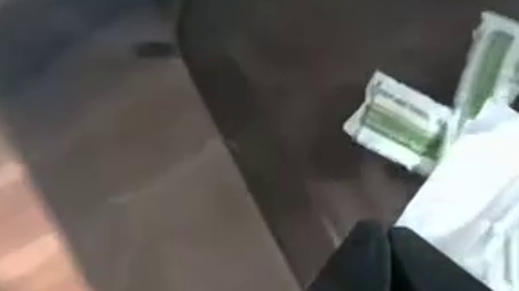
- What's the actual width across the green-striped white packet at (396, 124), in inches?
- It measures about 1 inch.
